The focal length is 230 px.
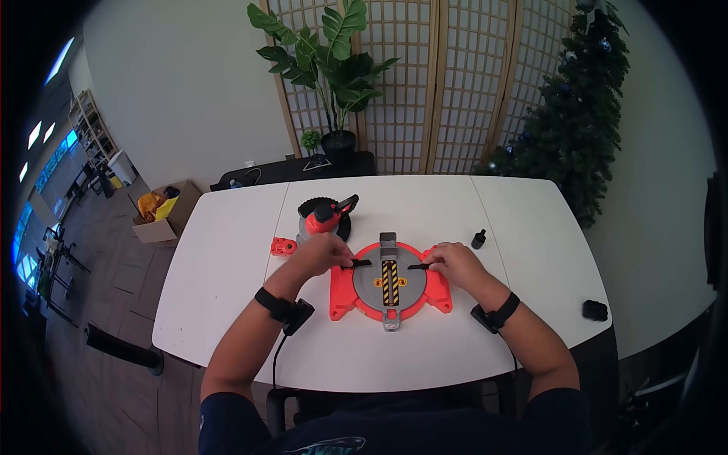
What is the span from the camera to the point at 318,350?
1.390ft

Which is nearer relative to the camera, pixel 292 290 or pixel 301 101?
pixel 292 290

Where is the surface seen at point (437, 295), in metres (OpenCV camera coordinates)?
(0.141, 0.131, 0.451)

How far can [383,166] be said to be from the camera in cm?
141.8

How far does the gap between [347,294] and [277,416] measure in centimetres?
34.6

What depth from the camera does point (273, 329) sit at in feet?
1.066

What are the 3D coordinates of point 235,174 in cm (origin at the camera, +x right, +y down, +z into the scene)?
(-86.7, -37.1, 130.1)

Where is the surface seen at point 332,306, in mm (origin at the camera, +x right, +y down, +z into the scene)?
(-73, 153, 453)

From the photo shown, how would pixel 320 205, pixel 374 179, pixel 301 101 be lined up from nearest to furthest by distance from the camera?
1. pixel 320 205
2. pixel 374 179
3. pixel 301 101

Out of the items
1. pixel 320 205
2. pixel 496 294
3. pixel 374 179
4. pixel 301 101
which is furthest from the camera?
pixel 301 101

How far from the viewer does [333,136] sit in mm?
1119

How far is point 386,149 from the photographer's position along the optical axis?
1314 mm

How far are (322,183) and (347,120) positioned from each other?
2.086 feet

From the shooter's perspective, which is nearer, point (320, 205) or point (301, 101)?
point (320, 205)

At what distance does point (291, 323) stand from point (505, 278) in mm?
497

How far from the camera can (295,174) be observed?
1.222 m

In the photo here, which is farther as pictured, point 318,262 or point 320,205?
point 320,205

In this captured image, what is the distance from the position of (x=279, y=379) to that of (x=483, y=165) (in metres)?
1.382

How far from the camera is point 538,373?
9.84 inches

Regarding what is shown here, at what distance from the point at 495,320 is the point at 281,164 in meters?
1.425

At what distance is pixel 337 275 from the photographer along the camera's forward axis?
1.591 ft

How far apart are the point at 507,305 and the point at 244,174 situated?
143.2cm

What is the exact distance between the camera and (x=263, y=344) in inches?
12.08
